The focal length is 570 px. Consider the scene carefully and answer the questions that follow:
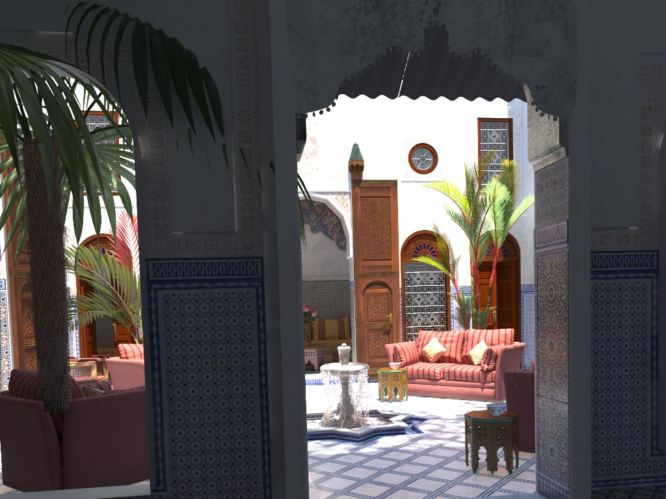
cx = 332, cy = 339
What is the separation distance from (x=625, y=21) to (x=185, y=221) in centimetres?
214

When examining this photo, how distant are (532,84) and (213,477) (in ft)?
6.70

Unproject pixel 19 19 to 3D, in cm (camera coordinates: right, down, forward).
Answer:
(-121, -124, 220)

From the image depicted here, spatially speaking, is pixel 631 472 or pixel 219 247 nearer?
pixel 219 247

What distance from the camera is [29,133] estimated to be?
2.56 metres

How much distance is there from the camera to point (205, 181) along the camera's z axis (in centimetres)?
233

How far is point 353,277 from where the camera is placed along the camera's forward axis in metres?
7.12

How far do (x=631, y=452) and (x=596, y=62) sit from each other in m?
1.79

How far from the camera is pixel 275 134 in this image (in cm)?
209

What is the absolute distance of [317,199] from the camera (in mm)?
7164

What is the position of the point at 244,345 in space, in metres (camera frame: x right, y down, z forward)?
(-0.37, 0.03, 2.39)

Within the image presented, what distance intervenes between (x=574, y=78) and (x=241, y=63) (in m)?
1.33

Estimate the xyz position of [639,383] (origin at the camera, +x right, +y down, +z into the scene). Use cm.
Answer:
(143, 20, 266)

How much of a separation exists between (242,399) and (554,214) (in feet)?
5.00

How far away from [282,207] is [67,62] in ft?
3.47

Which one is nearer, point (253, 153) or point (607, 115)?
point (253, 153)

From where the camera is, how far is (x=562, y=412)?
2.37m

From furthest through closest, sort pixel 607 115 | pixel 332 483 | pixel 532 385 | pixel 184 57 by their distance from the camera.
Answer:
pixel 532 385 → pixel 332 483 → pixel 607 115 → pixel 184 57

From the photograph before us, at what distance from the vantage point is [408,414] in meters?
4.79

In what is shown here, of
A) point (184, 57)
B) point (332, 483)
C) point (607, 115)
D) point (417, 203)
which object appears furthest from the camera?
point (417, 203)

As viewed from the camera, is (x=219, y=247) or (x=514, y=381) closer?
(x=219, y=247)

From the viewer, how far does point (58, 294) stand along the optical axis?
2611 millimetres

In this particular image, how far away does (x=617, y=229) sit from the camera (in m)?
2.61
